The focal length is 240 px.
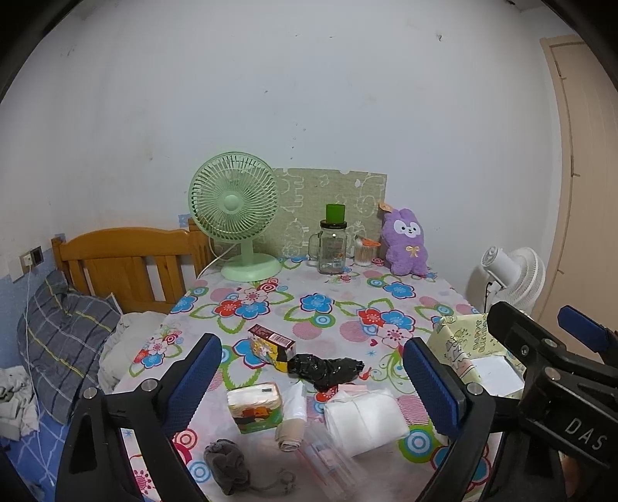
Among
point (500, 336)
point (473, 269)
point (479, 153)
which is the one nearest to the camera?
point (500, 336)

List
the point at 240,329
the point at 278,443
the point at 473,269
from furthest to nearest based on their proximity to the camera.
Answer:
the point at 473,269
the point at 240,329
the point at 278,443

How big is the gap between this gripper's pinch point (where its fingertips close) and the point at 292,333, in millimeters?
297

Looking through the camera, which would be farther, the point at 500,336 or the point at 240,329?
the point at 240,329

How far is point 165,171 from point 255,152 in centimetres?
31.8

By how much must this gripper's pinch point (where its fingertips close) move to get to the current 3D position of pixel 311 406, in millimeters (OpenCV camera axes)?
(1, 140, 140)

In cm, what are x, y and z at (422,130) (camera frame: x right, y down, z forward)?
(36.9, -46.2, 62.8)

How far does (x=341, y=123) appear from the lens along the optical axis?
2.040ft

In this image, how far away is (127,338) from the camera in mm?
457

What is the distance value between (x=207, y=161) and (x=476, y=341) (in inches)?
24.04

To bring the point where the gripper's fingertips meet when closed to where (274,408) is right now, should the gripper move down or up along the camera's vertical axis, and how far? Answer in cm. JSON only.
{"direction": "down", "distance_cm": 10.6}

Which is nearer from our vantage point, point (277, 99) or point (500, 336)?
point (500, 336)

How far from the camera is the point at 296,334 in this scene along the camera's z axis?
0.410 m

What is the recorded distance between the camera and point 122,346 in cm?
42.5

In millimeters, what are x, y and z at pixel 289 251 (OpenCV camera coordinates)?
(-71, -61, 774)

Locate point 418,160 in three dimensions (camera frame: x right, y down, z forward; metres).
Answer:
(0.354, -0.361, 0.670)

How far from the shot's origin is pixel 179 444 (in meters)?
0.190

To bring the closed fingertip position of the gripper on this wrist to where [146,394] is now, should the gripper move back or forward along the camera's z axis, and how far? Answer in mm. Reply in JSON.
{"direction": "back", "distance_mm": 74}

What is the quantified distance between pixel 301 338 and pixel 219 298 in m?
0.228

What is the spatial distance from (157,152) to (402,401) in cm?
92.2

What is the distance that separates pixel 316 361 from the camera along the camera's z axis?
11.55 inches

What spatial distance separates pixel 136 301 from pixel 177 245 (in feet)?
1.159

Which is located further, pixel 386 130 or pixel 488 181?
pixel 488 181

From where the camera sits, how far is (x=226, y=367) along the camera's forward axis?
12.85 inches

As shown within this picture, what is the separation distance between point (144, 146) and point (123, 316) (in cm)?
57.3

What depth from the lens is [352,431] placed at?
0.210 m

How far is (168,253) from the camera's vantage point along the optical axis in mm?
708
